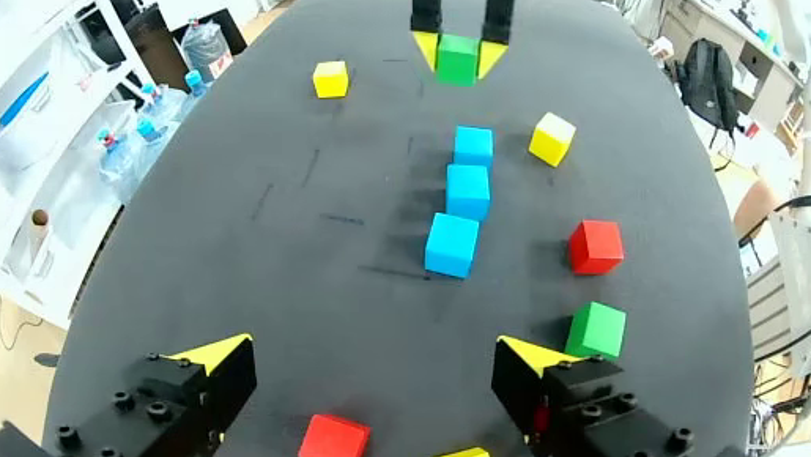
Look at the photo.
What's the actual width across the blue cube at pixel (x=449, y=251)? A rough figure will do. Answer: 31 mm.
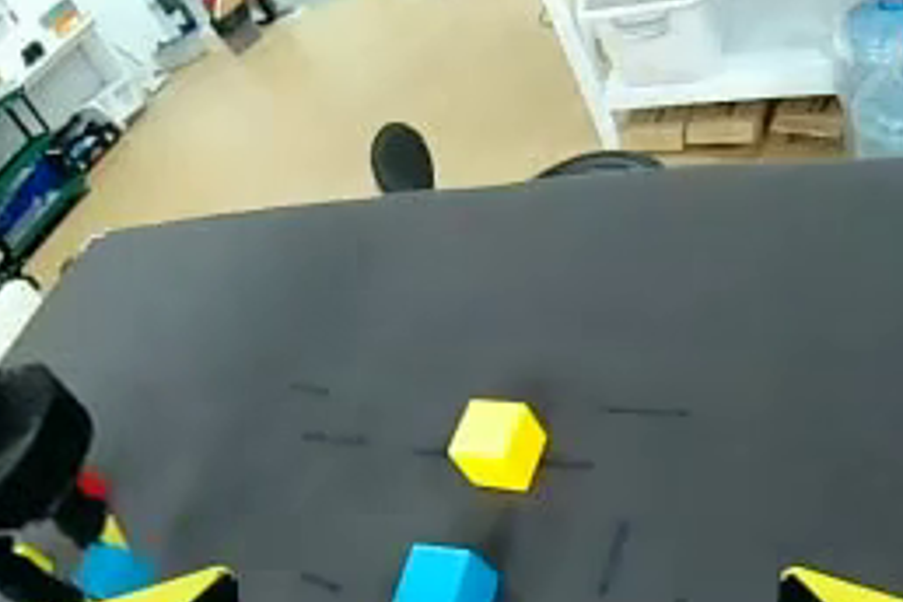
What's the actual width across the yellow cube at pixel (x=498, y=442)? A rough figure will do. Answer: 38 mm.
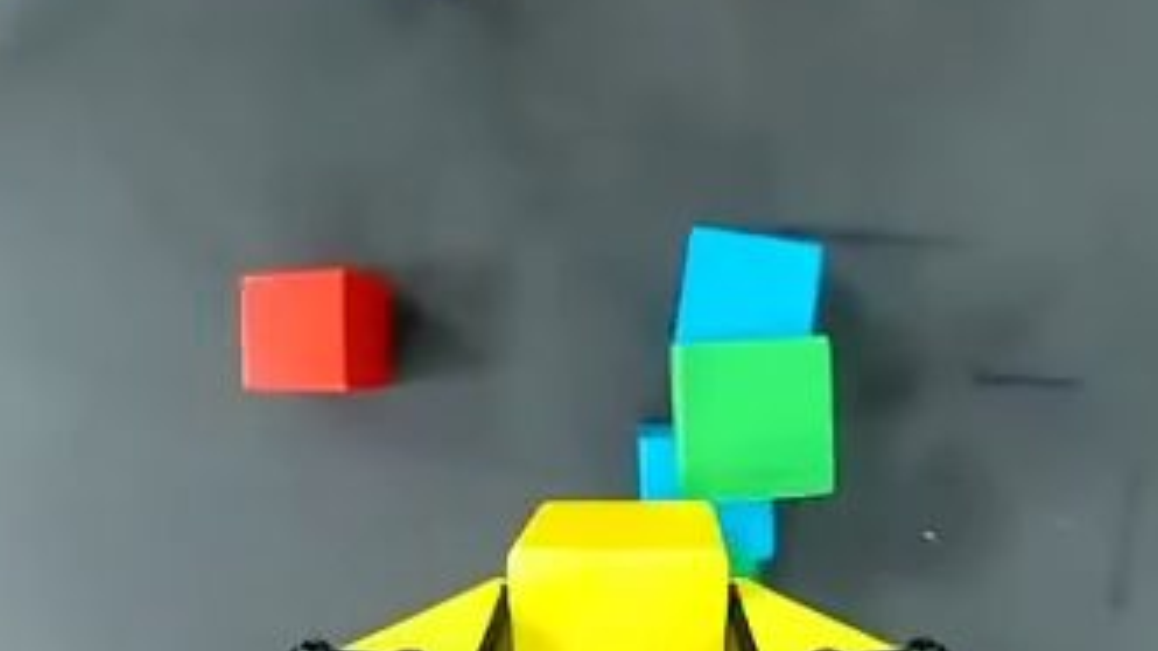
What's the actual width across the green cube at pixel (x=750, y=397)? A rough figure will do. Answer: 29 mm.
